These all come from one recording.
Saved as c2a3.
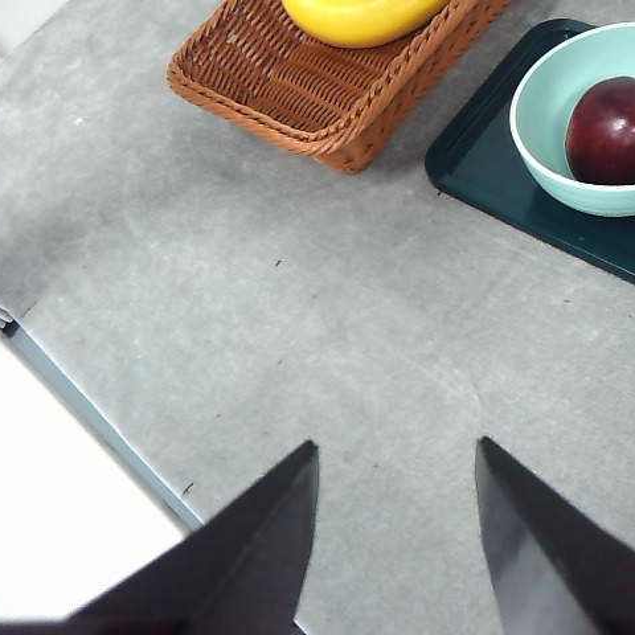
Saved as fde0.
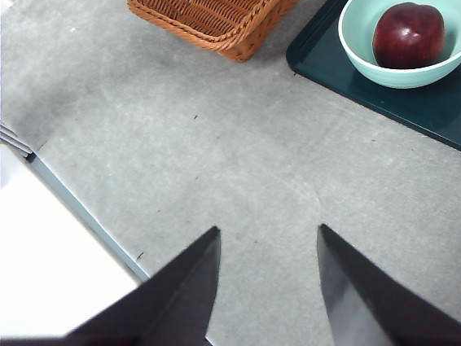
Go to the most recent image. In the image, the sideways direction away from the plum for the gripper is left.
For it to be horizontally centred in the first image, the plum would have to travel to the left.
